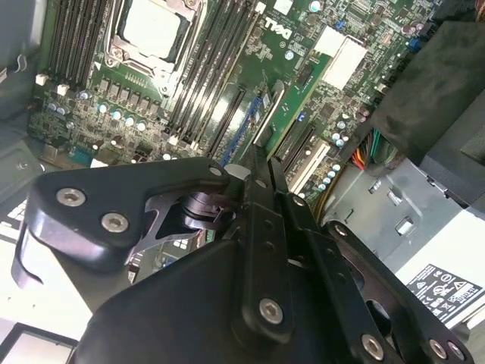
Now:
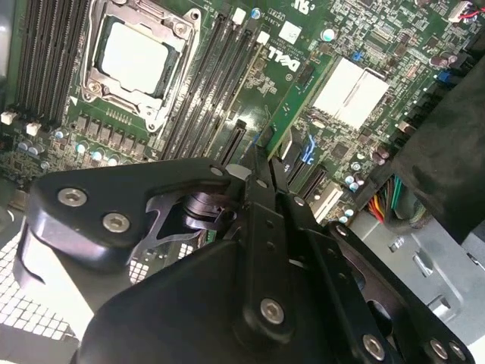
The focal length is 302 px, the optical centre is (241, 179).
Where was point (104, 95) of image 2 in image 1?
[124, 60]
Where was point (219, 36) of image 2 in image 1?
[223, 8]
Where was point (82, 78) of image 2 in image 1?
[105, 45]
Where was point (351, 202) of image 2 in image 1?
[338, 158]
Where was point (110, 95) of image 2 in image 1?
[129, 60]
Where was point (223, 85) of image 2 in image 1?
[226, 51]
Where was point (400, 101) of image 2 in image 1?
[378, 66]
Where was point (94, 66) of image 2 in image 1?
[116, 34]
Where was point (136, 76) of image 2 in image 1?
[153, 42]
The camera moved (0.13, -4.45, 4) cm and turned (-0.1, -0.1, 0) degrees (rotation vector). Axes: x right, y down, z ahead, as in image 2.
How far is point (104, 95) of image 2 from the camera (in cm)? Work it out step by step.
In image 1: (124, 60)
Lens distortion: small
With the camera's turn undone = (124, 60) rotated by (0.1, 0.1, 0) degrees = (125, 59)
Shift in y = 59 − 95 = -36 px
Pixels from centre = 59 − 179 = -120 px
Depth = (focal length × move down − pixels from centre × move ahead) ÷ shift = (302 × (-4.45) − (-120) × 4) ÷ (-36) = (-1343.9 − (-480)) ÷ (-36) = -863.9 ÷ (-36) = 24.0 cm
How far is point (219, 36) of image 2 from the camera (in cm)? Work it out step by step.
In image 1: (223, 8)
Lens distortion: small
With the camera's turn undone = (223, 8) rotated by (0.1, 0.1, 0) degrees = (224, 7)
Shift in y = 7 − 36 = -29 px
Pixels from centre = 7 − 179 = -172 px
Depth = (focal length × move down − pixels from centre × move ahead) ÷ shift = (302 × (-4.45) − (-172) × 4) ÷ (-29) = (-1343.9 − (-688)) ÷ (-29) = -655.9 ÷ (-29) = 22.6 cm
